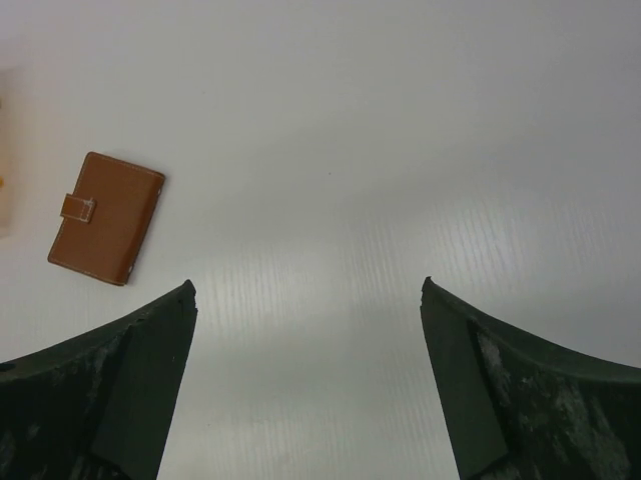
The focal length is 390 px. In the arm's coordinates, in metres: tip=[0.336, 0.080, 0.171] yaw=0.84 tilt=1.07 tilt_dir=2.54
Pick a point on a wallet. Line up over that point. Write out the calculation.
Wallet: at (110, 207)
Spot straight below the gripper: (363, 304)
Error right in the picture ≈ -0.211 m
Error up in the picture ≈ 0.084 m
Picture right, in the arm's axes = (cos(yaw), sin(yaw)) = (cos(0.84), sin(0.84)) = (0.667, 0.745)
Picture up, in the arm's axes = (-sin(yaw), cos(yaw)) = (-0.745, 0.667)
Move = error right · picture right + error up · picture up = -0.211 · (0.667, 0.745) + 0.084 · (-0.745, 0.667) = (-0.203, -0.101) m
New position = tip + move = (0.336, 0.080) + (-0.203, -0.101) = (0.133, -0.021) m
Length of the move = √((-0.203)² + (-0.101)²) = 0.227 m
Lined up before moving (within 0.02 m)? 0.227 ≥ 0.02, so no
